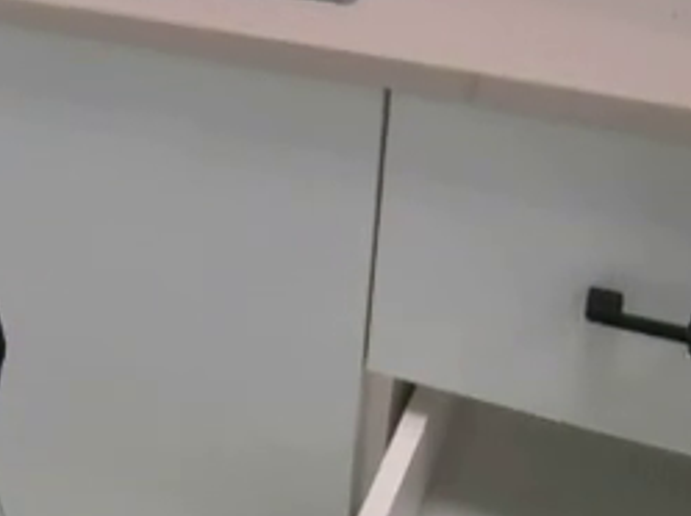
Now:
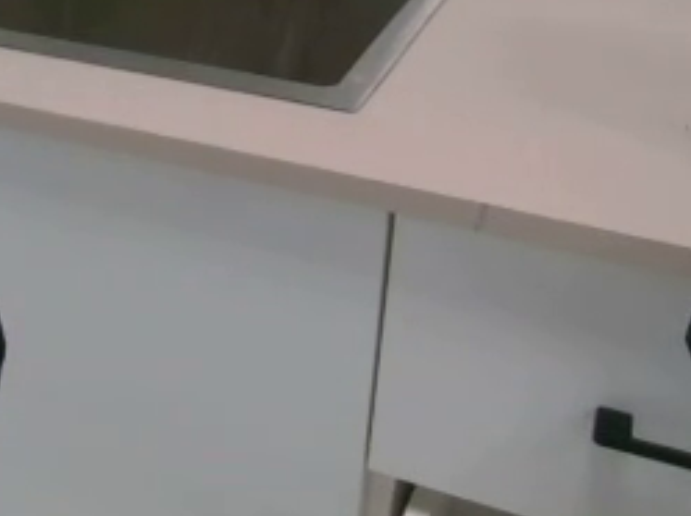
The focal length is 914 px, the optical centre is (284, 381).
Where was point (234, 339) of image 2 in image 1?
[236, 238]
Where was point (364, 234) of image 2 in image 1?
[361, 115]
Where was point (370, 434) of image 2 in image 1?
[370, 330]
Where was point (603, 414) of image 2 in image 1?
[595, 294]
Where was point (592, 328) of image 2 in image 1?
[584, 202]
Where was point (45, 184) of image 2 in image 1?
[51, 84]
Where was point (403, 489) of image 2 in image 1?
[403, 389]
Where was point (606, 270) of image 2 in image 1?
[596, 139]
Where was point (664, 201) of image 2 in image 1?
[652, 70]
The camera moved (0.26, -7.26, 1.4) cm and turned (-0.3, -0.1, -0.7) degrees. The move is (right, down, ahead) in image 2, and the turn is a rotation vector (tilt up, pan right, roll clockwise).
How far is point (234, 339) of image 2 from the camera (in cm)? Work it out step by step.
In image 1: (236, 238)
Lens distortion: small
Corrected for the turn = (236, 238) rotated by (0.3, 0.1, 0.7) degrees = (239, 233)
Parallax in y = 233 - 339 = -106 px
Pixels from centre = 233 - 381 = -148 px
Depth = (focal length · move down - pixels from centre · move ahead) / parallax = (914 · (-7.26) - (-148) · 1.4) / (-106) = (-6635.64 - (-207.2)) / (-106) = -6428.44 / (-106) = 60.6 cm
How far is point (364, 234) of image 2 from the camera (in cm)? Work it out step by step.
In image 1: (361, 115)
Lens distortion: small
Corrected for the turn = (361, 115) rotated by (0.3, 0.1, 0.7) degrees = (366, 111)
Parallax in y = 111 - 234 = -123 px
Pixels from centre = 111 - 381 = -270 px
Depth = (focal length · move down - pixels from centre · move ahead) / parallax = (914 · (-7.26) - (-270) · 1.4) / (-123) = (-6635.64 - (-378)) / (-123) = -6257.64 / (-123) = 50.9 cm
